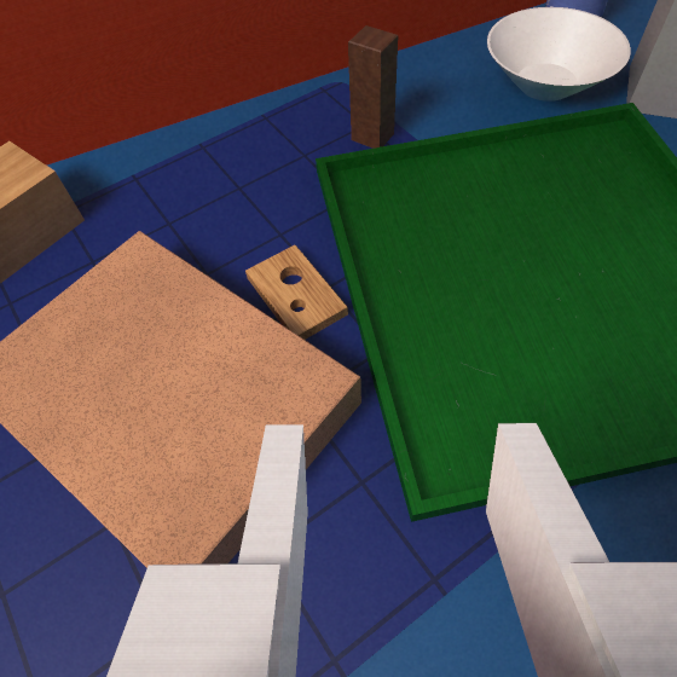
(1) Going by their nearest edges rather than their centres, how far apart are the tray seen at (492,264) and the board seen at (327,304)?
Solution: 0.4 cm
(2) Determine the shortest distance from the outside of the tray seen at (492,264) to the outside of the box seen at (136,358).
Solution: 1.0 cm
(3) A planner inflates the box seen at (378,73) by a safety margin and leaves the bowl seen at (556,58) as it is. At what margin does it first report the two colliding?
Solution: 8.7 cm
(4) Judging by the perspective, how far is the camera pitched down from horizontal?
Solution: 58 degrees
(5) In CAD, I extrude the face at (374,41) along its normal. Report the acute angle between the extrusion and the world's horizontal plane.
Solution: 89 degrees
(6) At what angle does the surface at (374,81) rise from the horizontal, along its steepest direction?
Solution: 90 degrees
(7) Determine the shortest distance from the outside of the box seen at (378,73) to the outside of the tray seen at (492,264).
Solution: 1.0 cm
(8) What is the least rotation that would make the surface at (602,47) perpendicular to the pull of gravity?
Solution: 48 degrees
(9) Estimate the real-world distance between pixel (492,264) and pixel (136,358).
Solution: 22.4 cm
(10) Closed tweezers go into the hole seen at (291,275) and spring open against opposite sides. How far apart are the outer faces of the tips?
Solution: 1.5 cm
